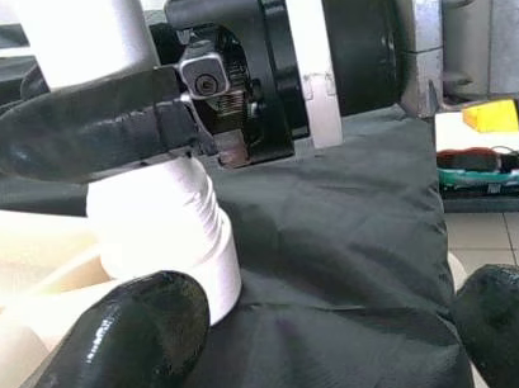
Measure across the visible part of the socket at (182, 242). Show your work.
True span ≈ 5.2 cm
Edges: (105, 267), (231, 228)
Apparent span = √((231 − 105)² + (267 − 228)²) = 132 px
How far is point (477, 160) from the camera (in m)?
0.936
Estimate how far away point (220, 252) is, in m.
0.204
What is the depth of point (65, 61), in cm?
15.5
